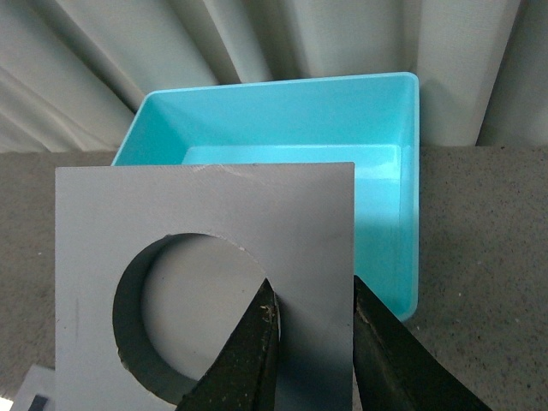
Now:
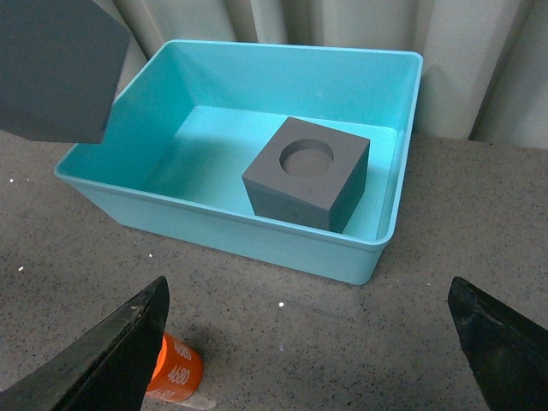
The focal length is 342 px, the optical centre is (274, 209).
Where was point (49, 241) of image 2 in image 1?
hidden
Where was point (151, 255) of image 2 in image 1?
hidden
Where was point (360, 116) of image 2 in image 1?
[360, 137]
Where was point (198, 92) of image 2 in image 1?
[189, 136]
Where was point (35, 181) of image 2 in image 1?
[48, 253]
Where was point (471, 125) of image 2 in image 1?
[478, 131]
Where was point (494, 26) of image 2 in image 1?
[492, 41]
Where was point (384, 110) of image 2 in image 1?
[385, 129]
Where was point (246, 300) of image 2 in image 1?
hidden
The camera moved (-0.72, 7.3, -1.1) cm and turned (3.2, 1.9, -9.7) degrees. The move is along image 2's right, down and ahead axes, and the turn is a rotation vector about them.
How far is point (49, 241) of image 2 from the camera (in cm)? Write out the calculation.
Match in image 1: hidden, so can't triangulate
Depth: about 41.8 cm
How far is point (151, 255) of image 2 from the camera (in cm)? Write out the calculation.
Match in image 1: hidden, so can't triangulate
Depth: about 38.1 cm
